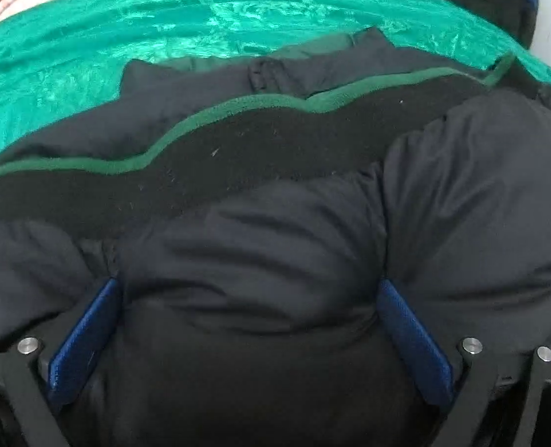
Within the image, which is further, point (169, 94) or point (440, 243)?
point (169, 94)

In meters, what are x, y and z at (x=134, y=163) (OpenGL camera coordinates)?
(-0.060, 0.025, -0.119)

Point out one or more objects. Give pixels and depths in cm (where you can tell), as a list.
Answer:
- black puffy jacket [260, 263]: 10.3 cm
- green bedspread [63, 65]: 25.4 cm
- green-edged black fleece band [171, 175]

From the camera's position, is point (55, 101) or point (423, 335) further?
point (55, 101)

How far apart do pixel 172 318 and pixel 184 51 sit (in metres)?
0.289

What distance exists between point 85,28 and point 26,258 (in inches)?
16.89

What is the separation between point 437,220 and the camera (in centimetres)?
11.2

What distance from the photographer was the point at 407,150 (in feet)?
0.411

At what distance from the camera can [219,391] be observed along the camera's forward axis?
75 millimetres

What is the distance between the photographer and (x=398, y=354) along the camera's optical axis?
0.288ft

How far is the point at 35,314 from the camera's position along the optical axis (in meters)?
0.078

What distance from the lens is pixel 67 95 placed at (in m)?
0.229

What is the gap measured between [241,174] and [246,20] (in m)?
0.315

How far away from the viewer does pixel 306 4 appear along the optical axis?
0.355 metres

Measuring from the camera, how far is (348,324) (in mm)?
102

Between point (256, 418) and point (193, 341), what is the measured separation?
0.033m

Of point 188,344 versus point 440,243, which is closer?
point 188,344

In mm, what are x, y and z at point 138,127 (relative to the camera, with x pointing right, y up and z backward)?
(-64, 44, -128)
